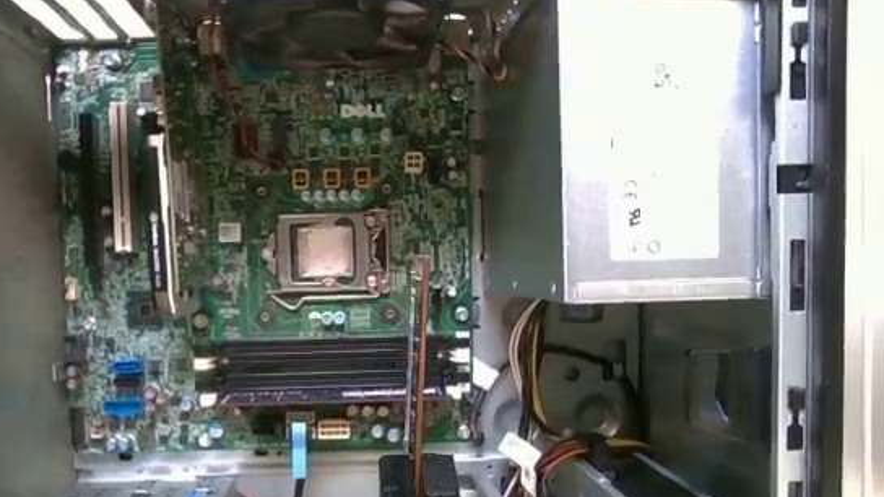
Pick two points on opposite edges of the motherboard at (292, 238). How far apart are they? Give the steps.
True span ≈ 24.4 cm
Edges: (64, 240), (471, 238)
Span in pixels = √((471 − 64)² + (240 − 238)²) = 407 px
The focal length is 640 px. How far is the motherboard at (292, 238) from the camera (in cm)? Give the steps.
Depth = focal length × true span ÷ span in pixels = 640 × 24.4 ÷ 407 = 38.4 cm
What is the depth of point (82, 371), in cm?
38.6
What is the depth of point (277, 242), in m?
0.383
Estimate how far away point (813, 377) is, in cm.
23.9
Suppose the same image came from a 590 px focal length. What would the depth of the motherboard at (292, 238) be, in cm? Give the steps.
Depth = focal length × true span ÷ span in pixels = 590 × 24.4 ÷ 407 = 35.4 cm
